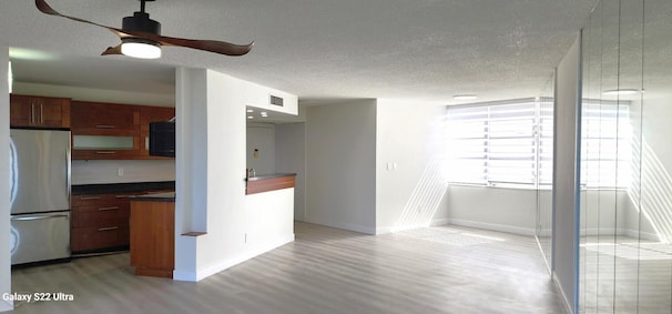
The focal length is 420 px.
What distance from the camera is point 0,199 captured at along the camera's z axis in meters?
3.61

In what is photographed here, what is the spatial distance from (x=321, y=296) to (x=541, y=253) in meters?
3.32

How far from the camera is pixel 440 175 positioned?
313 inches

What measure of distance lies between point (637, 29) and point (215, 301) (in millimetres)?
3644

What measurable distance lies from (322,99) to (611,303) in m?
5.30

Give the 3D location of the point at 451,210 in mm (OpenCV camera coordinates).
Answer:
(2240, 1028, 8056)

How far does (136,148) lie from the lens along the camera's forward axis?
622 cm

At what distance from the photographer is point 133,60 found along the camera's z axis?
4.16m

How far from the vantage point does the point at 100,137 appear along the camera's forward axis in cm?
601

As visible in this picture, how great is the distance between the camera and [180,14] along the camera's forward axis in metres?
2.76

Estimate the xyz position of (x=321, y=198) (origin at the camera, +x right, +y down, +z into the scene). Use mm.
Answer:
(-283, 776, 7891)

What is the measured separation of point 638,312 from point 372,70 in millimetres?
3280

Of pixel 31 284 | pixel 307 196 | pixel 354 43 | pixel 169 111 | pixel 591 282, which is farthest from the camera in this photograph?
pixel 307 196

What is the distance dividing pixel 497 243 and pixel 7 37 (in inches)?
248

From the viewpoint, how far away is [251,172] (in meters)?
5.72

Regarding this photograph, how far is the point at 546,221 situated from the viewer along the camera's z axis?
516 centimetres

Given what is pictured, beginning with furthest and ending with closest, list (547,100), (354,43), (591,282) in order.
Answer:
1. (547,100)
2. (354,43)
3. (591,282)

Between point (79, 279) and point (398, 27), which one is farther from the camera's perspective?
point (79, 279)

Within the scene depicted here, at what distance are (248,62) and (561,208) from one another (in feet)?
10.9

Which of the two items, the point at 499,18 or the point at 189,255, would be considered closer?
the point at 499,18

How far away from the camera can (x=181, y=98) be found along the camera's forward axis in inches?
179

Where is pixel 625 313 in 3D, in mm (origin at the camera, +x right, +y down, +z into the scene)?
(1439, 776, 2066)
